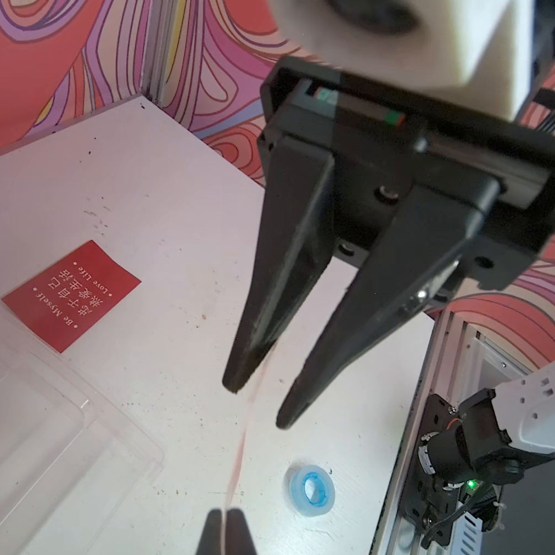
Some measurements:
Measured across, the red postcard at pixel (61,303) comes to 3.7 in.
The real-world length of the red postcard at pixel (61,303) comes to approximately 5.5 in.
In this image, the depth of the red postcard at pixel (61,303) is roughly 18.3 in.
